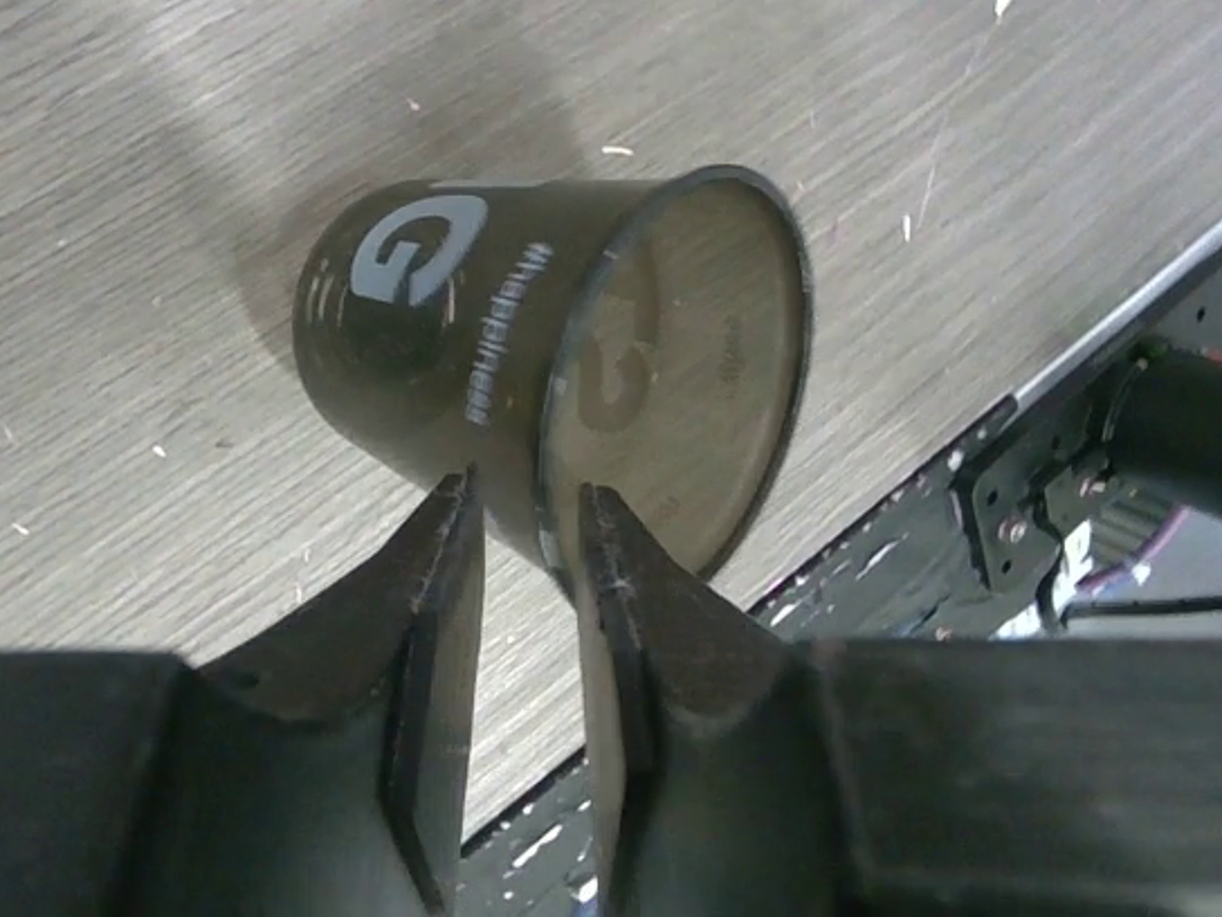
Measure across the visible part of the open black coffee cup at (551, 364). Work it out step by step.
Actual size: about 7.1 cm
Endpoints: (551, 183), (551, 574)
Size in pixels = 574 - 183 = 391 px
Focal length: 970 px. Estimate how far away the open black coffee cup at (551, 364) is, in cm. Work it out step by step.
Depth = focal length * actual size / size in pixels = 970 * 7.1 / 391 = 17.6 cm
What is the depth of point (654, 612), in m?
0.091
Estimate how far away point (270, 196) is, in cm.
23.0
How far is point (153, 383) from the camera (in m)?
0.229
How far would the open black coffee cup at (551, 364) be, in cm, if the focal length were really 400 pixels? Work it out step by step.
Depth = focal length * actual size / size in pixels = 400 * 7.1 / 391 = 7.3 cm
